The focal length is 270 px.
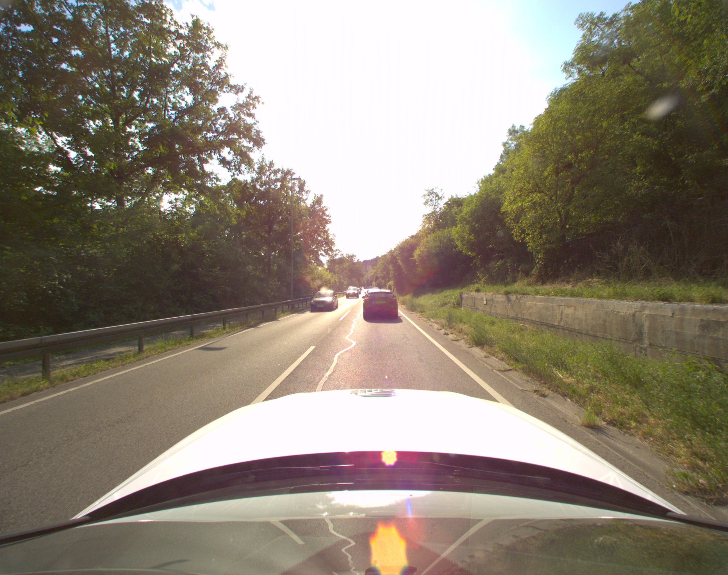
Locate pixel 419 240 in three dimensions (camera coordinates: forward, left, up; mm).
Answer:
(35467, -6570, 5796)

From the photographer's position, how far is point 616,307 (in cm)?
526

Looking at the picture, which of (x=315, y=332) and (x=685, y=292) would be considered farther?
(x=315, y=332)

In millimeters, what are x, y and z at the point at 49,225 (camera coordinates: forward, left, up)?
(8726, 10226, 1929)

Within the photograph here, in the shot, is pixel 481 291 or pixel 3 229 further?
pixel 481 291

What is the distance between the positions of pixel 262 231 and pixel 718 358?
1202 inches

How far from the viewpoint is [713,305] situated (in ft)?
12.4

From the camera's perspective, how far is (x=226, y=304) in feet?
60.9

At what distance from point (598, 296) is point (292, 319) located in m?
12.4

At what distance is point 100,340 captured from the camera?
5840 mm

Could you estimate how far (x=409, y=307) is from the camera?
18169 millimetres

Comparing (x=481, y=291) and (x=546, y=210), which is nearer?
(x=546, y=210)

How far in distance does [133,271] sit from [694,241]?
1861 centimetres

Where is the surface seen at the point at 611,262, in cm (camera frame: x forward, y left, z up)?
(771, -687, 67)

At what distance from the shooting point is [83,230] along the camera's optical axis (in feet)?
32.3

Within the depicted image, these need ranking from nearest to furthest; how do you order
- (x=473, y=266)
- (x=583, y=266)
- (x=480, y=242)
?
1. (x=583, y=266)
2. (x=480, y=242)
3. (x=473, y=266)

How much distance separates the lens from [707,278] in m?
5.31

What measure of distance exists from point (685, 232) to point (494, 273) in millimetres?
9317

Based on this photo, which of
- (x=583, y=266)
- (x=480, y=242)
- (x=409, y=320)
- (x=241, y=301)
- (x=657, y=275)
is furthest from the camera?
(x=241, y=301)

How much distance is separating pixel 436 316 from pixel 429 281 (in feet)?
59.2

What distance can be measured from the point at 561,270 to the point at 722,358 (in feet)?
24.4

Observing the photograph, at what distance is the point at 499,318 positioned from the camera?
9787 mm

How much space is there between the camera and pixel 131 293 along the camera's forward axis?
1033 centimetres
